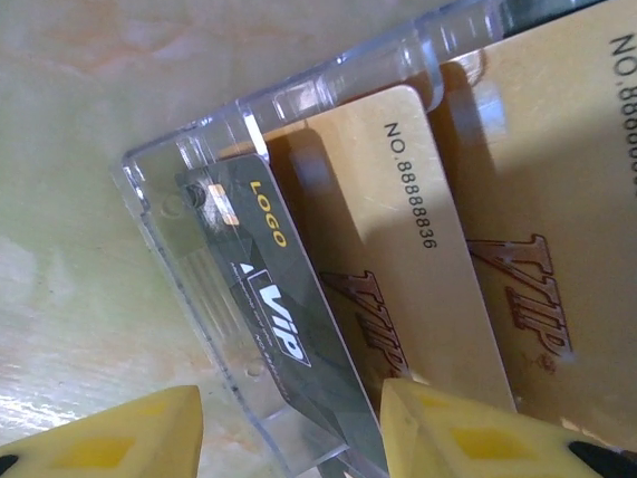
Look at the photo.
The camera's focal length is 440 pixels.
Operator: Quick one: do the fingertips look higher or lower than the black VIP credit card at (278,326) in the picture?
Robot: lower
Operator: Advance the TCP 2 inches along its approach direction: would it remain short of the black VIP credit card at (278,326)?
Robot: no
